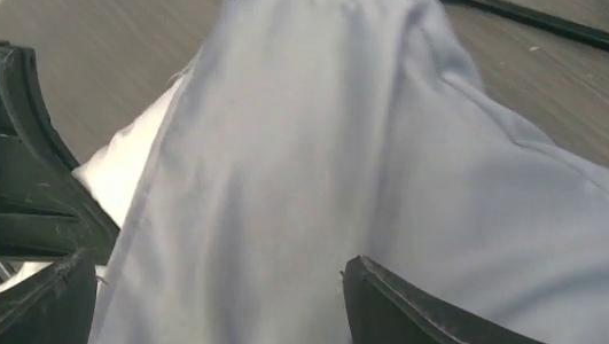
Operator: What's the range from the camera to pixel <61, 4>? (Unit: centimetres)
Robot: 52.4 cm
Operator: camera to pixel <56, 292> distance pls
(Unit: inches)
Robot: 4.2 in
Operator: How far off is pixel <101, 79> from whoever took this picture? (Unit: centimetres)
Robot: 50.1 cm
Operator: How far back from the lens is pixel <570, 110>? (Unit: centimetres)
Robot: 45.1 cm
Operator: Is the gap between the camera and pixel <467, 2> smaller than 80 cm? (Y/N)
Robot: Y
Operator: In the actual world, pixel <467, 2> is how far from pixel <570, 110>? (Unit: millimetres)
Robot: 128 mm
